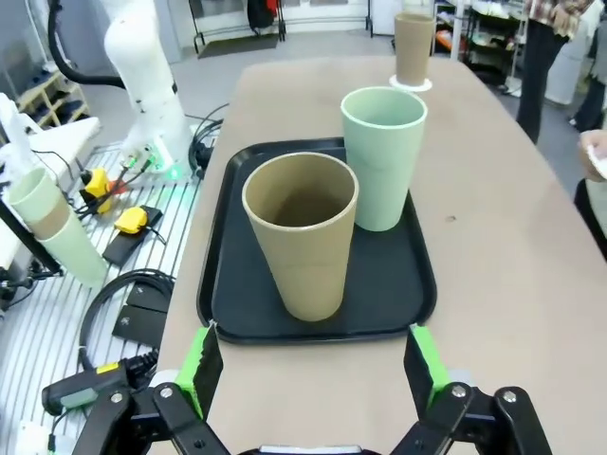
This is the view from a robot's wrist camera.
camera range to pixel <527, 52> ... 145 cm
distance from camera to pixel <377, 129> ... 30 cm
far object pixel <137, 82> vs pixel <26, 218> ... pixel <137, 82>
pixel <377, 129> to pixel <438, 161> dist ... 25 cm
pixel <310, 305> z distance from camera ... 32 cm
pixel <306, 280> depth ... 28 cm
camera range to pixel <438, 161> ... 50 cm
